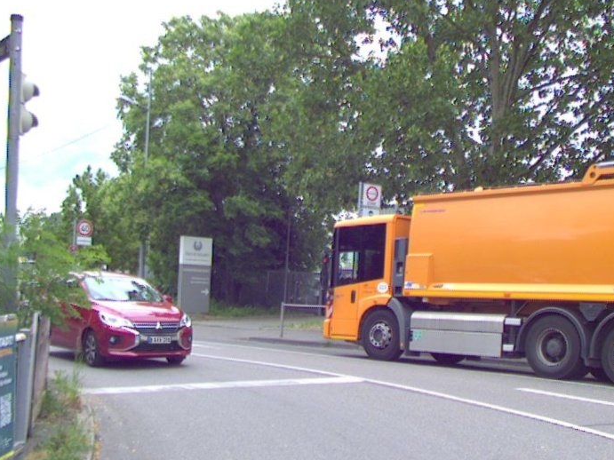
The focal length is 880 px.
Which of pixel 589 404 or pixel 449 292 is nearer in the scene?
pixel 589 404

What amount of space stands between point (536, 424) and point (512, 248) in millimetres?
6730

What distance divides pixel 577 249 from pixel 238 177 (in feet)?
87.6

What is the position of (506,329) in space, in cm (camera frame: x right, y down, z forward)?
(340, 165, 1520)

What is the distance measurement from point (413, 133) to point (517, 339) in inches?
340

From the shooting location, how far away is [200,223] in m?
41.3

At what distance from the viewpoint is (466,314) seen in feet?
52.3

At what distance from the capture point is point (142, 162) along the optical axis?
37.4 metres

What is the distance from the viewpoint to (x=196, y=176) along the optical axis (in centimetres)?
3757

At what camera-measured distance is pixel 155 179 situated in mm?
35161

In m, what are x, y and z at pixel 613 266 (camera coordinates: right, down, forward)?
(4.78, 0.57, 14.02)

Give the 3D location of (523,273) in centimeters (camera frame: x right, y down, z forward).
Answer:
(369, 73, 1523)

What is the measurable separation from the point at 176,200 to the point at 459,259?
20577 mm

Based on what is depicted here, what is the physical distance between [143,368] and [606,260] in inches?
291

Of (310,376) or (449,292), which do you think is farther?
(449,292)

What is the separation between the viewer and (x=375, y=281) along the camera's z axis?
1773 cm

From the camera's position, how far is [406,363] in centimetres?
1579

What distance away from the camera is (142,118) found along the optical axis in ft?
126

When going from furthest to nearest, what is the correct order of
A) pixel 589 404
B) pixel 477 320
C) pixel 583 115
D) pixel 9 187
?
pixel 583 115 > pixel 477 320 > pixel 589 404 > pixel 9 187

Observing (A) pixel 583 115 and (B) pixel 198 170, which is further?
(B) pixel 198 170

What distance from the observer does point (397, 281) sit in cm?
1739

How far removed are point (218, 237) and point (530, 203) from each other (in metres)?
23.3

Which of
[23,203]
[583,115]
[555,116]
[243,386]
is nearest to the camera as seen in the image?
[23,203]
